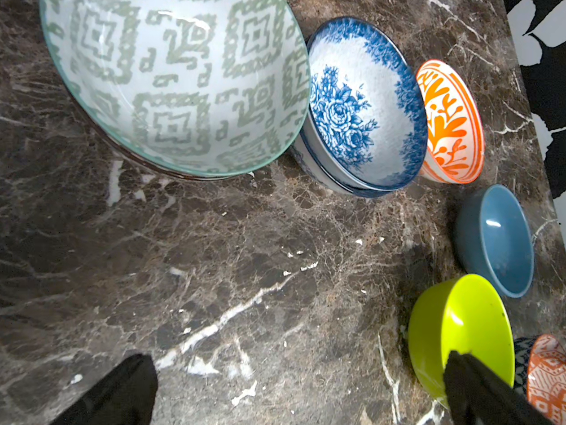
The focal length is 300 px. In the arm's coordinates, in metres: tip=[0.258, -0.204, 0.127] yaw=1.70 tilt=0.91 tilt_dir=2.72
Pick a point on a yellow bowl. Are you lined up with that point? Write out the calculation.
Yellow bowl: at (458, 320)
Where the gripper would land if lowered straight down: (198, 329)
Error right in the picture ≈ 0.250 m
Error up in the picture ≈ -0.008 m (measured parallel to the ground, though from here the point appears above the landing spot)
Picture right, in the arm's axes = (cos(yaw), sin(yaw)) = (cos(1.70), sin(1.70)) = (-0.129, 0.992)
Picture up, in the arm's axes = (-sin(yaw), cos(yaw)) = (-0.992, -0.129)
Move = error right × picture right + error up × picture up = 0.250 × (-0.129, 0.992) + (-0.008) × (-0.992, -0.129) = (-0.024, 0.249) m
New position = tip + move = (0.258, -0.204) + (-0.024, 0.249) = (0.234, 0.045) m
Length of the move = √((-0.024)² + 0.249²) = 0.250 m
Lined up (within 0.02 m)? 0.250 ≥ 0.02, so no
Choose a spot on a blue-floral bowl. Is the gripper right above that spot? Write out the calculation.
Blue-floral bowl: at (368, 116)
Where the gripper would land if lowered straight down: (198, 329)
Error right in the picture ≈ 0.120 m
Error up in the picture ≈ 0.154 m
Picture right, in the arm's axes = (cos(yaw), sin(yaw)) = (cos(1.70), sin(1.70)) = (-0.129, 0.992)
Picture up, in the arm's axes = (-sin(yaw), cos(yaw)) = (-0.992, -0.129)
Move = error right × picture right + error up × picture up = 0.120 × (-0.129, 0.992) + 0.154 × (-0.992, -0.129) = (-0.168, 0.099) m
New position = tip + move = (0.258, -0.204) + (-0.168, 0.099) = (0.090, -0.105) m
Length of the move = √((-0.168)² + 0.099²) = 0.195 m
Lined up (within 0.02 m)? 0.195 ≥ 0.02, so no
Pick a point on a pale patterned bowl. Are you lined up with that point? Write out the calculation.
Pale patterned bowl: at (174, 39)
Where the gripper would land if lowered straight down: (198, 329)
Error right in the picture ≈ -0.037 m
Error up in the picture ≈ 0.152 m
Picture right, in the arm's axes = (cos(yaw), sin(yaw)) = (cos(1.70), sin(1.70)) = (-0.129, 0.992)
Picture up, in the arm's axes = (-sin(yaw), cos(yaw)) = (-0.992, -0.129)
Move = error right × picture right + error up × picture up = -0.037 × (-0.129, 0.992) + 0.152 × (-0.992, -0.129) = (-0.146, -0.056) m
New position = tip + move = (0.258, -0.204) + (-0.146, -0.056) = (0.112, -0.260) m
Length of the move = √((-0.146)² + (-0.056)²) = 0.156 m
Lined up (within 0.02 m)? 0.156 ≥ 0.02, so no
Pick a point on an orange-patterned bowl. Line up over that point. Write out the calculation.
Orange-patterned bowl: at (455, 130)
Where the gripper would land if lowered straight down: (198, 329)
Error right in the picture ≈ 0.229 m
Error up in the picture ≈ 0.165 m
Picture right, in the arm's axes = (cos(yaw), sin(yaw)) = (cos(1.70), sin(1.70)) = (-0.129, 0.992)
Picture up, in the arm's axes = (-sin(yaw), cos(yaw)) = (-0.992, -0.129)
Move = error right × picture right + error up × picture up = 0.229 × (-0.129, 0.992) + 0.165 × (-0.992, -0.129) = (-0.193, 0.206) m
New position = tip + move = (0.258, -0.204) + (-0.193, 0.206) = (0.065, 0.002) m
Length of the move = √((-0.193)² + 0.206²) = 0.282 m
Lined up to begin with (within 0.02 m)? 0.282 ≥ 0.02, so no
